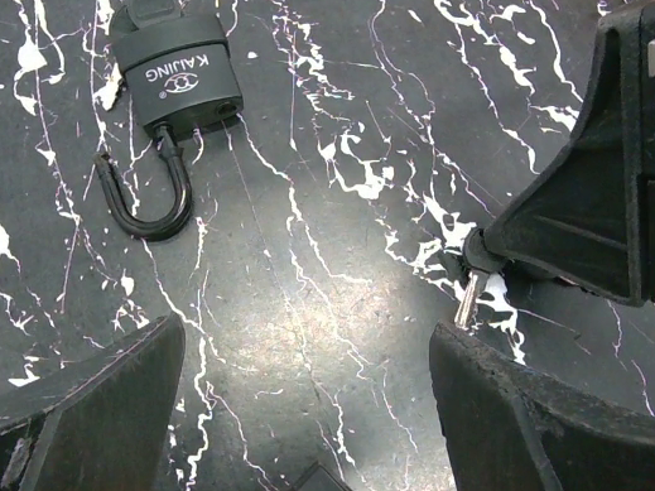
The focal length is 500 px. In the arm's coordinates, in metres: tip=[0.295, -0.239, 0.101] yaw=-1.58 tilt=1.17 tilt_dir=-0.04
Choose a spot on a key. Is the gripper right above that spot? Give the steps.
Key: at (465, 313)
Spot straight below the gripper: (288, 364)
Gap right in the image ≈ 0.088 m
Gap up in the image ≈ 0.027 m
Image right, in the arm's axes = (cos(yaw), sin(yaw)) = (cos(-1.58), sin(-1.58)) = (-0.009, -1.000)
Image up, in the arm's axes = (-sin(yaw), cos(yaw)) = (1.000, -0.009)
Move = gap right × image right + gap up × image up = 0.088 × (-0.009, -1.000) + 0.027 × (1.000, -0.009) = (0.026, -0.088) m
Target = tip + move = (0.295, -0.239) + (0.026, -0.088) = (0.321, -0.327) m
Length of the move = √(0.026² + (-0.088)²) = 0.092 m
Lined up (within 0.02 m)? 0.092 ≥ 0.02, so no
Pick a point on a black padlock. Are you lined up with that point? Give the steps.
Black padlock: at (173, 58)
Spot straight below the gripper: (288, 364)
Gap right in the image ≈ -0.061 m
Gap up in the image ≈ 0.144 m
Image right, in the arm's axes = (cos(yaw), sin(yaw)) = (cos(-1.58), sin(-1.58)) = (-0.009, -1.000)
Image up, in the arm's axes = (-sin(yaw), cos(yaw)) = (1.000, -0.009)
Move = gap right × image right + gap up × image up = -0.061 × (-0.009, -1.000) + 0.144 × (1.000, -0.009) = (0.145, 0.060) m
Target = tip + move = (0.295, -0.239) + (0.145, 0.060) = (0.440, -0.179) m
Length of the move = √(0.145² + 0.060²) = 0.157 m
Lined up (within 0.02 m)? 0.157 ≥ 0.02, so no
